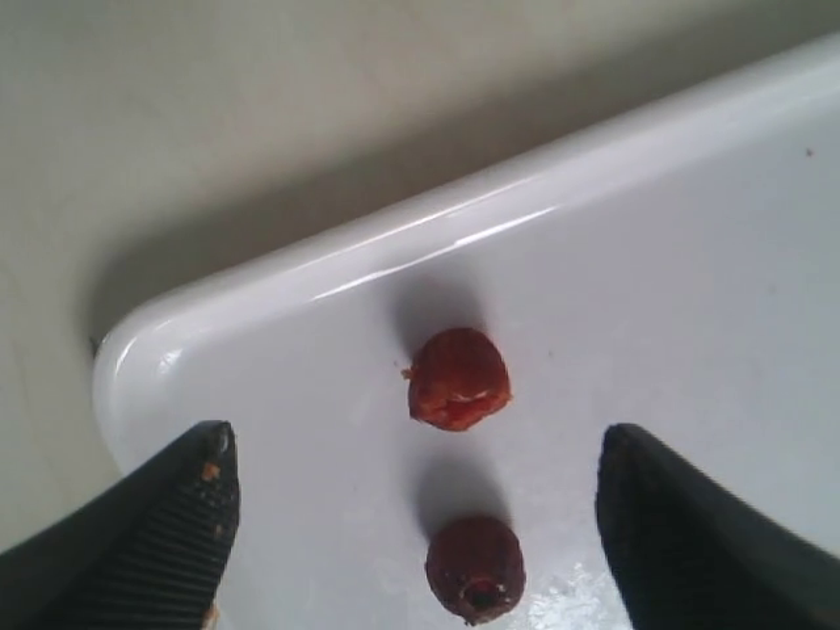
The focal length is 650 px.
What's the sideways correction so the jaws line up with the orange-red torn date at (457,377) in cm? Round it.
right 1
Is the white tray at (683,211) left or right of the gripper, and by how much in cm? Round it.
right 7
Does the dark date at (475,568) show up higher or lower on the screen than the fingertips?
lower
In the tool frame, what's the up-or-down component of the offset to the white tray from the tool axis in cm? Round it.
up 3
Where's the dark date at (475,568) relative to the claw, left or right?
right
